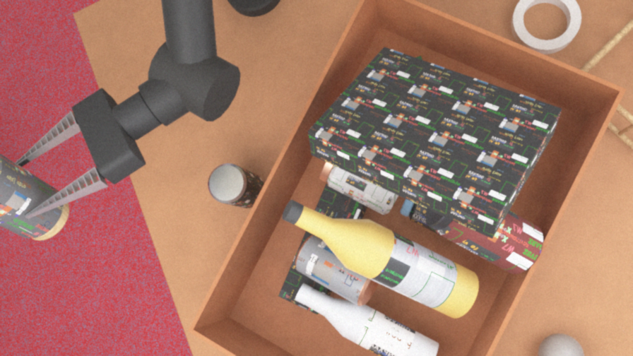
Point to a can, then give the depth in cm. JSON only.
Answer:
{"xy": [333, 272], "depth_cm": 87.7}

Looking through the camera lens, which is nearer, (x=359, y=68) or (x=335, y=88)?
(x=335, y=88)

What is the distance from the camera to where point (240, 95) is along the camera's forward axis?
109.3 cm

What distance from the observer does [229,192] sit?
0.946 m

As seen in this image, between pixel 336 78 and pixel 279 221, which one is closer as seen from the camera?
pixel 336 78

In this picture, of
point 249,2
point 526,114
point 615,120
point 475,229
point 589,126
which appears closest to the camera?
point 475,229

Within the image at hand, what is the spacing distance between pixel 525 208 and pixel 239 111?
0.534 meters

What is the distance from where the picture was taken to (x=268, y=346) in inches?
38.94

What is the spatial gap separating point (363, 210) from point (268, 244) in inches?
7.35

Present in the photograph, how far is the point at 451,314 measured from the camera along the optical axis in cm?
85.8

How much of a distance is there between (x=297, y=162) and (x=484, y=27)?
16.02 inches

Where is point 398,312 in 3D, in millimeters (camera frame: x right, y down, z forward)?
(140, 228, 991)

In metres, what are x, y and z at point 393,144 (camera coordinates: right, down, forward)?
(0.102, -0.044, 0.771)

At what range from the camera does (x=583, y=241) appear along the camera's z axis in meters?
0.955

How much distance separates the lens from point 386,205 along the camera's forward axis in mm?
898

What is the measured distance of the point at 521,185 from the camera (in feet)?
2.470

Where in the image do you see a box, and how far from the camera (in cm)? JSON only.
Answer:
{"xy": [436, 138], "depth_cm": 77.1}

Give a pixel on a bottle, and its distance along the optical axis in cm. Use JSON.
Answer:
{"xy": [391, 260], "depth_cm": 80.4}

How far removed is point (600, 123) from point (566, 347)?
1.114ft

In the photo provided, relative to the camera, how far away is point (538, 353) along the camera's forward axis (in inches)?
36.03
